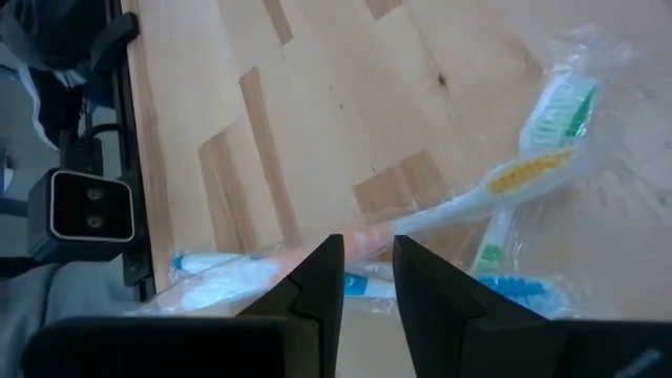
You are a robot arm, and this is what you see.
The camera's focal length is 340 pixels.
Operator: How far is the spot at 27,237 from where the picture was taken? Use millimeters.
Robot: 182
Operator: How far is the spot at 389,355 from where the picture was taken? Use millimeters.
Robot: 135
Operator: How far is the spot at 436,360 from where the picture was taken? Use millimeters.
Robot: 71
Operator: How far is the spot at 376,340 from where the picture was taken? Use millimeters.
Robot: 139
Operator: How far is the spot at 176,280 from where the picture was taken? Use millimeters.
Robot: 192
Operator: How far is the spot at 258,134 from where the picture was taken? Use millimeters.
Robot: 192
